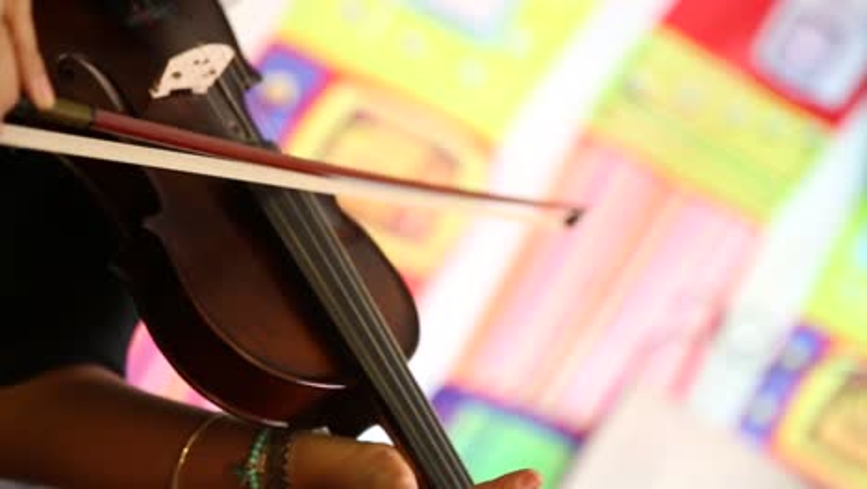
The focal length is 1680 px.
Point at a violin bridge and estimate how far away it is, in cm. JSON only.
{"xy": [193, 71], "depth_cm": 72.6}
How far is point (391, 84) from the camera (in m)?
1.074
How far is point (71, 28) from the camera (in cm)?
71.5
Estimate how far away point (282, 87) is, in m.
1.024
